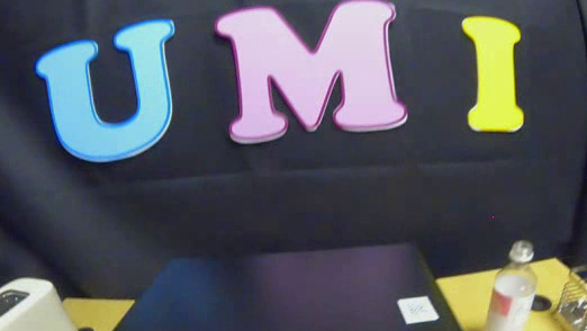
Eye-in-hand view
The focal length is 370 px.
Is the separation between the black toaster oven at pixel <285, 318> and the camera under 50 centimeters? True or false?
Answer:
true
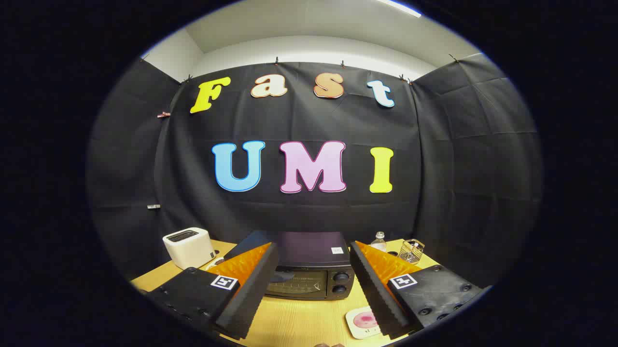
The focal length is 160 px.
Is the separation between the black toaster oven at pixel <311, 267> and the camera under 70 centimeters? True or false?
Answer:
true
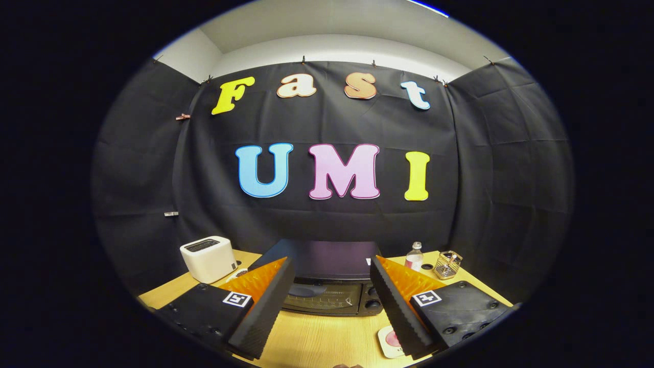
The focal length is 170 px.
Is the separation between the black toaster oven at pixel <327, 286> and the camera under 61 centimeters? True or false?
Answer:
true
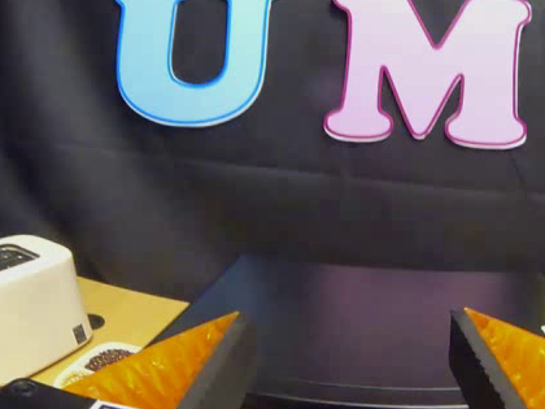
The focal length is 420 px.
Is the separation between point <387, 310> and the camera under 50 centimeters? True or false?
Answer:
true
